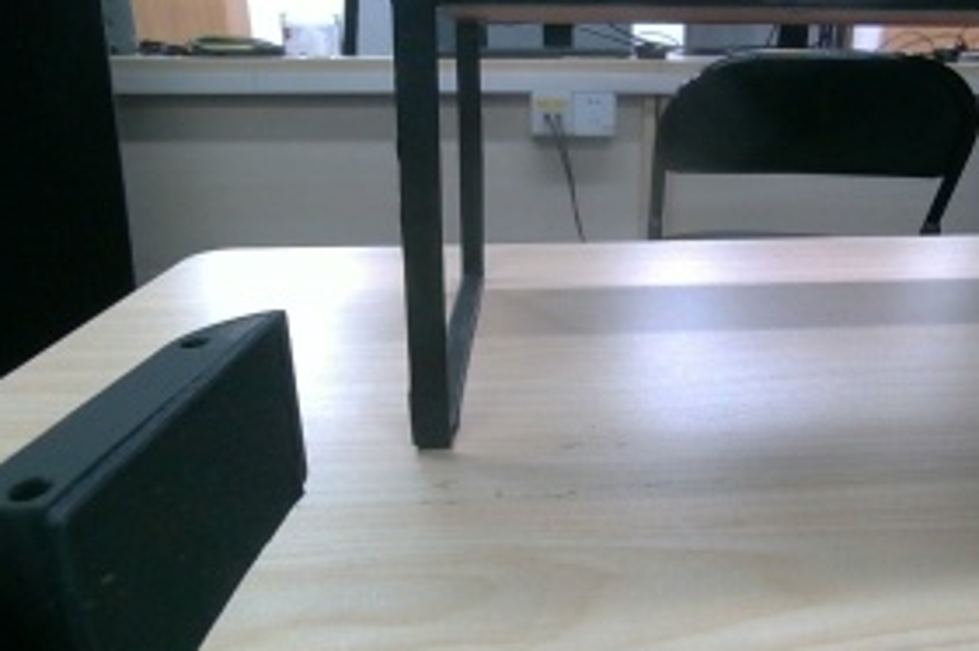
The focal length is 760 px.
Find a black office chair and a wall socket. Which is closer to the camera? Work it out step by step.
Black office chair: at (813, 130), depth ≈ 100.6 cm
Wall socket: at (576, 113), depth ≈ 150.5 cm
Depths: 100.6 < 150.5
Closer to the camera: black office chair
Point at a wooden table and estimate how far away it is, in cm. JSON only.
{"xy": [688, 530], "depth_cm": 20.0}
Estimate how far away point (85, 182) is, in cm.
115.2
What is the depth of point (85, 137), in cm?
114.0
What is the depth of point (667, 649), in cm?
15.8
